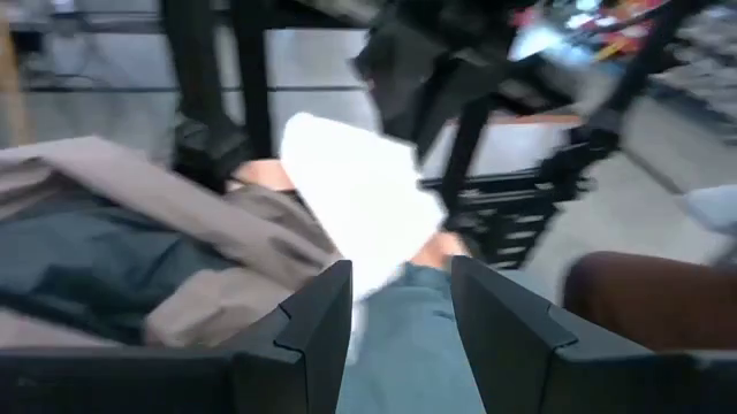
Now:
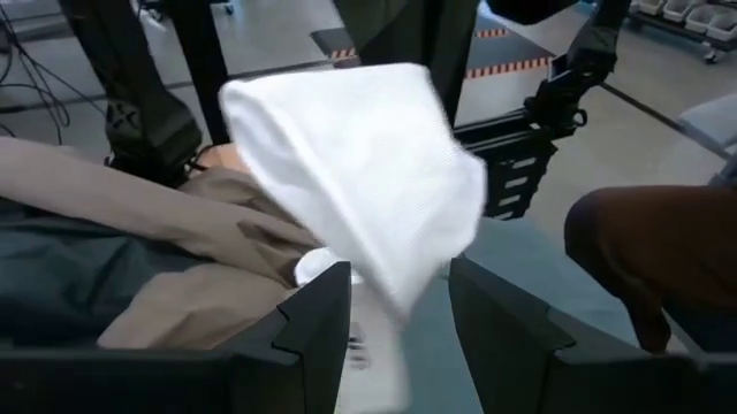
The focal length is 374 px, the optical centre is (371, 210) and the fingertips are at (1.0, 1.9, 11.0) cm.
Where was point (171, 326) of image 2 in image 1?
[206, 314]
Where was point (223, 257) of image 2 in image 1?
[253, 263]
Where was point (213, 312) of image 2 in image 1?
[239, 309]
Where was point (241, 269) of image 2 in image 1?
[265, 276]
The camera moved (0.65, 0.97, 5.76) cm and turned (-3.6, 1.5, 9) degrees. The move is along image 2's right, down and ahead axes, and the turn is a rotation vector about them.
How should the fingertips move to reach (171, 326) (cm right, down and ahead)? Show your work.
Same point in image 1: (206, 314)
Lens distortion: small
With the camera's turn undone = (206, 314) rotated by (3.6, -1.5, -9) degrees = (214, 315)
Shift in x = 214 − 171 = 43 px
Pixels from centre = 214 − 371 = -157 px
Depth = (focal length × move right − pixels from centre × move ahead) / shift = (374 × 0.65 − (-157) × 5.76) / 43 = (243.1 − (-904.32)) / 43 = 1147.42 / 43 = 26.7 cm
Right of the camera ≈ -14.5 cm
Down from the camera ≈ 8.4 cm
From the fingertips = (right, down, depth) − fingertips = (-14.5, 8.4, 26.7) − (1.0, 1.9, 11.0) = (-15.5, 6.5, 15.7) cm
If I closed now, would that point be between the fingertips? no
